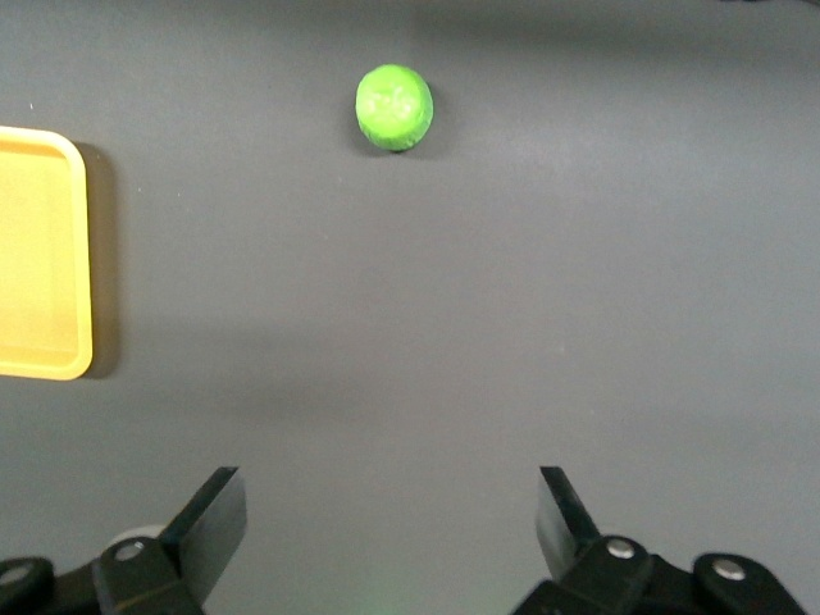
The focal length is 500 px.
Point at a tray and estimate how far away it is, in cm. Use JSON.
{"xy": [44, 205], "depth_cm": 53.5}
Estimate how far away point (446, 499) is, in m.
0.603
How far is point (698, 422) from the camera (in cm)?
57.9
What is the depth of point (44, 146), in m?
0.506
